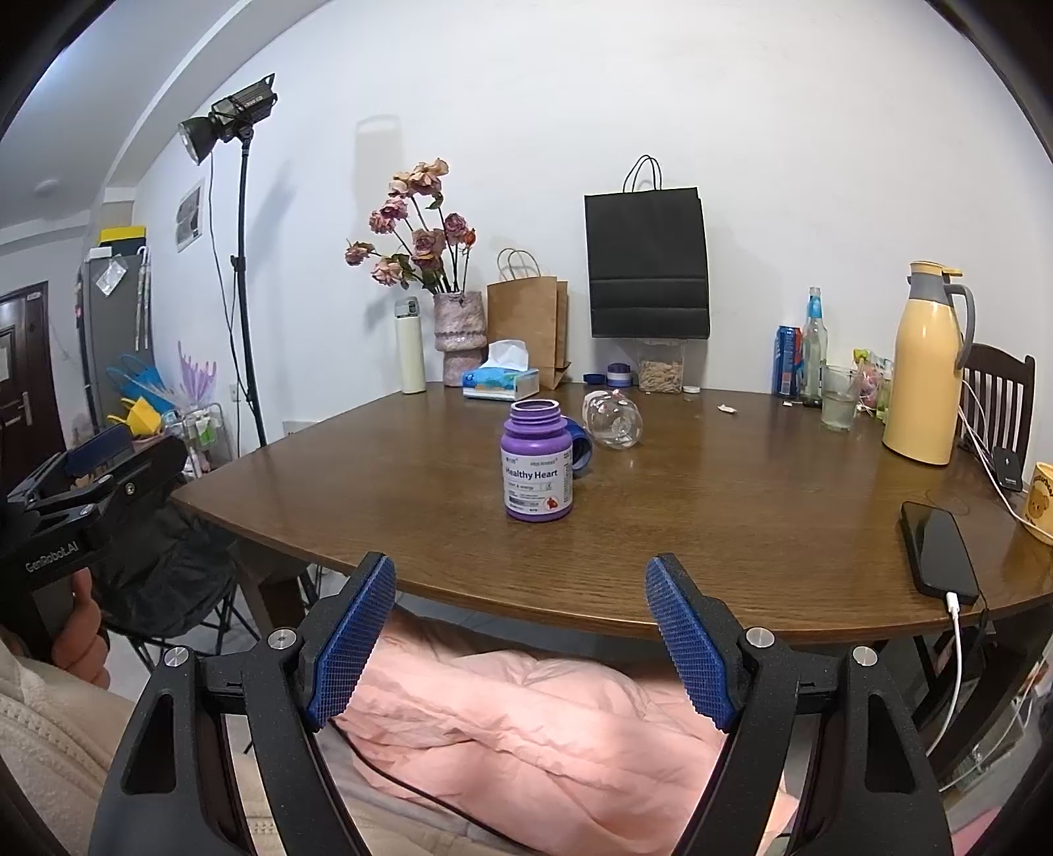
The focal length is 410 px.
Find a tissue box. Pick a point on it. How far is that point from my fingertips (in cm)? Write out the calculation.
Where the fingertips would meet: at (524, 557), depth ≈ 12.9 cm
Tissue box: at (487, 382), depth ≈ 81.3 cm
Forward = object depth − fingertip depth = 81.3 − 12.9 = 68.4 cm
Right of the fingertips ≈ -6.8 cm
Down from the fingertips ≈ -16.7 cm
Total distance = √(forward² + right² + down²) = √(68.4² + (-6.8)² + (-16.7)²) = 70.7 cm
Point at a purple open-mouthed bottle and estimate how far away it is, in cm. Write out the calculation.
Pixel: (535, 441)
Edges: (501, 460), (572, 460)
Size in pixels = 572 − 501 = 71 px
Real size ≈ 6.0 cm
Depth = focal length × real size ÷ size in pixels = 410 × 6.0 ÷ 71 = 34.6 cm
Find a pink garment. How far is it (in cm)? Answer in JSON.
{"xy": [572, 756], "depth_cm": 19.1}
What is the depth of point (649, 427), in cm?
60.5
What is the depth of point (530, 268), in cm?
93.9
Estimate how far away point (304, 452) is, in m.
0.577
